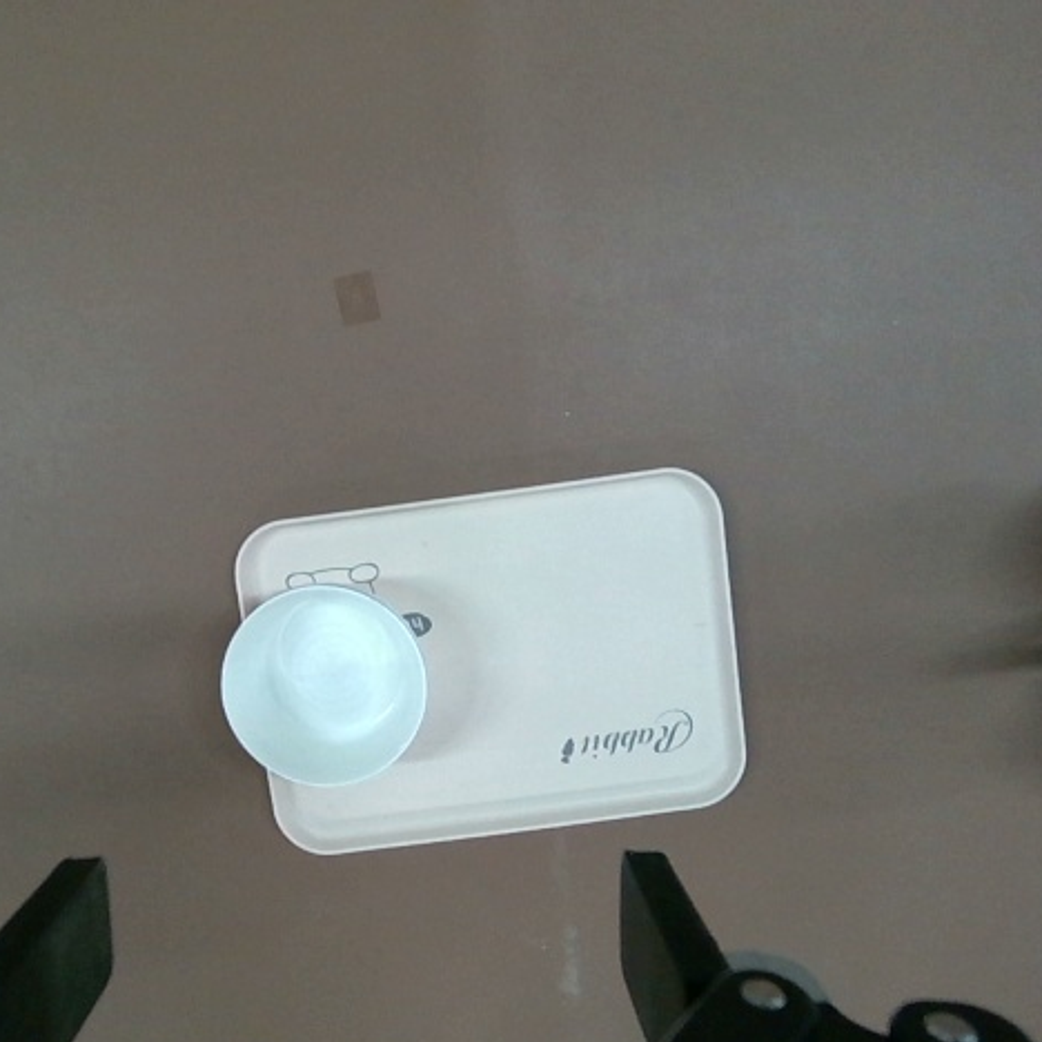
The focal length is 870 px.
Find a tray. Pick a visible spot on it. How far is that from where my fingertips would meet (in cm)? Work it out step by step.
Where the fingertips would meet: at (369, 870), depth ≈ 16.4 cm
Tray: at (566, 606), depth ≈ 54.5 cm
Ahead = object depth - fingertip depth = 54.5 - 16.4 = 38.1 cm
Right of the fingertips ≈ 10.1 cm
Down from the fingertips ≈ -2.3 cm
Straight-line distance = √(ahead² + right² + down²) = √(38.1² + 10.1² + (-2.3)²) = 39.5 cm
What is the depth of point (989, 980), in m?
0.57
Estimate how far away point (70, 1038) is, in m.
0.13
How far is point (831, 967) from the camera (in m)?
0.57
